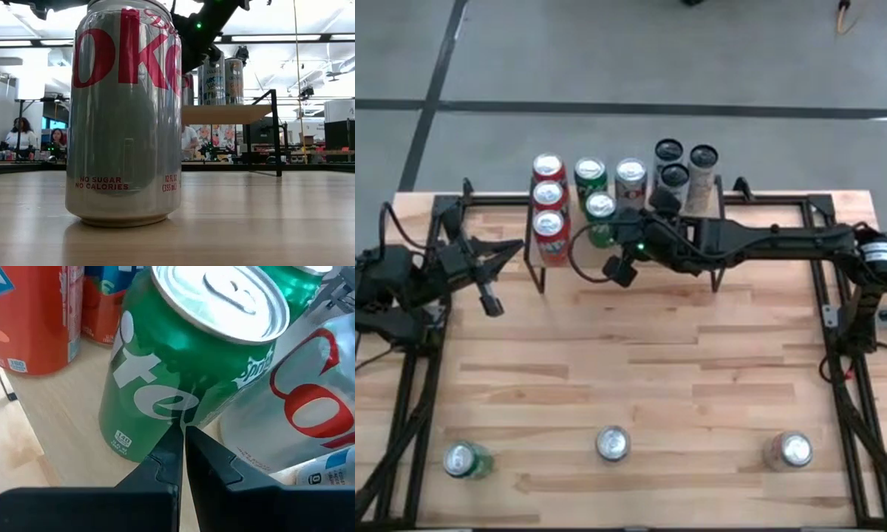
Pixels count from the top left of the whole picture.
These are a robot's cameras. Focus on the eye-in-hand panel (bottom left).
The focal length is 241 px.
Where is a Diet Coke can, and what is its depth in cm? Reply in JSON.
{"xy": [330, 392], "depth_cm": 11.4}
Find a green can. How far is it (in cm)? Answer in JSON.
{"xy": [182, 377], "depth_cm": 9.0}
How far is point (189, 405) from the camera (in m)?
0.103
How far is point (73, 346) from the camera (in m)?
0.170
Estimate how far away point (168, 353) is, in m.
0.084
